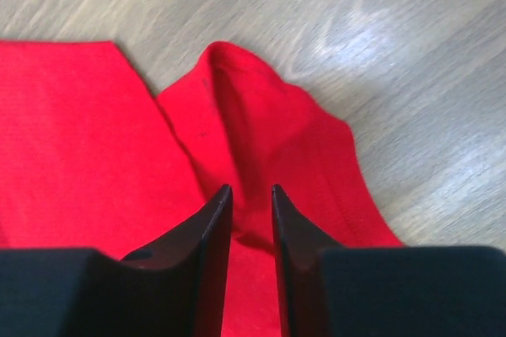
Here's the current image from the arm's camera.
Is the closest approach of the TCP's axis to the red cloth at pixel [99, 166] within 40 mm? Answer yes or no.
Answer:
No.
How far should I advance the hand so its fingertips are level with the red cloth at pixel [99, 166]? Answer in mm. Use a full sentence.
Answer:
The approach depth from the fingertips to the red cloth at pixel [99, 166] is about 48 mm.
